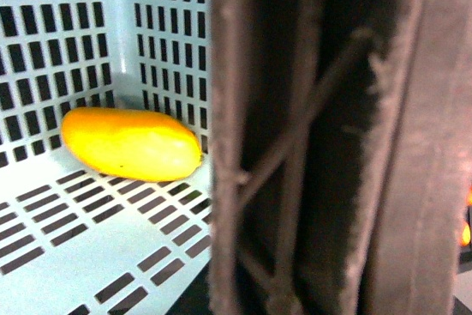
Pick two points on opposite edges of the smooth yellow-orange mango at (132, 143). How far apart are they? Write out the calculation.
Real size ~ 11.6 cm
Opposite edges: (61, 134), (203, 153)
Apparent size = sqrt((203 - 61)**2 + (153 - 134)**2) = 143 px
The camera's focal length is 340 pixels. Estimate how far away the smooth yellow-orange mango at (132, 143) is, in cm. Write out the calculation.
Distance = focal length * real size / apparent size = 340 * 11.6 / 143 = 27.6 cm
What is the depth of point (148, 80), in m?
0.312
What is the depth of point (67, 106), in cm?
29.1
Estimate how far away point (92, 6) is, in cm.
28.1
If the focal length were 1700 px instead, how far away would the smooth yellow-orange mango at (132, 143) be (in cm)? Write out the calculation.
Distance = focal length * real size / apparent size = 1700 * 11.6 / 143 = 137.9 cm
